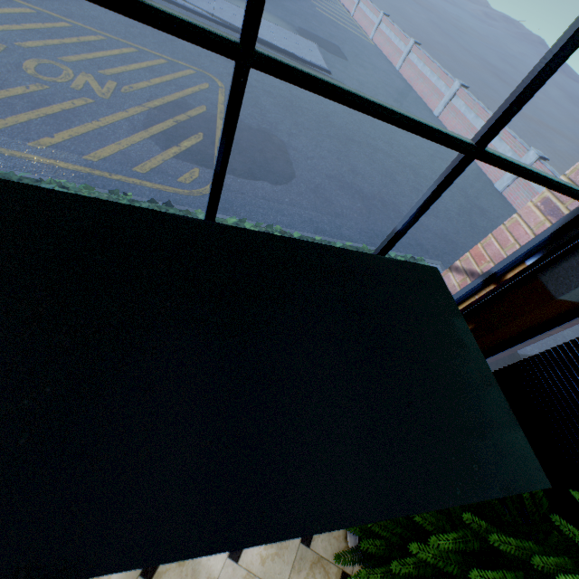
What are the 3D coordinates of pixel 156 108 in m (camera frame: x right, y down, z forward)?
(-2.65, -3.60, 5.75)

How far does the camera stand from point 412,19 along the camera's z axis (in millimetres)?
48875

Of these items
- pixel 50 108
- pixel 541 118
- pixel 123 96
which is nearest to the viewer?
pixel 50 108

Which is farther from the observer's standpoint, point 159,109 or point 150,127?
point 159,109

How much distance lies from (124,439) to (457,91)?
18.1 m

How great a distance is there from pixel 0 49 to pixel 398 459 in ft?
27.0

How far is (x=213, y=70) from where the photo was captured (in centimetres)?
780

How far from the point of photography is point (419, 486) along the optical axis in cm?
77

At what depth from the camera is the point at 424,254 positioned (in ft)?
20.6

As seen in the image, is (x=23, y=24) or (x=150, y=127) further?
(x=23, y=24)

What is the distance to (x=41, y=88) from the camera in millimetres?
4832

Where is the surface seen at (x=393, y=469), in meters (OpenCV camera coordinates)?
(0.28, 0.48, 0.78)

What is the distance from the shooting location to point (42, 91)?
15.7 ft

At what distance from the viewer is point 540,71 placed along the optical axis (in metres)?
1.11

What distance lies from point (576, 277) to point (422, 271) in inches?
49.2

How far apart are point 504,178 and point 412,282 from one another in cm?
1289

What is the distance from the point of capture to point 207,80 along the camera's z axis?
7.33 meters

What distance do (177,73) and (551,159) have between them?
119 ft

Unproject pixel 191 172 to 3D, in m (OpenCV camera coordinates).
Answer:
(-1.70, -2.02, 5.00)

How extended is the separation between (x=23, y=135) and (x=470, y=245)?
29.8 feet

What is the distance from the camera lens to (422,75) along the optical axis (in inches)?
626

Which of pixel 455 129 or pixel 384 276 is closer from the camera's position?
pixel 384 276

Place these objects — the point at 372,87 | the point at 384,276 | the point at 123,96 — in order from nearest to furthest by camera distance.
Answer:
the point at 384,276, the point at 123,96, the point at 372,87
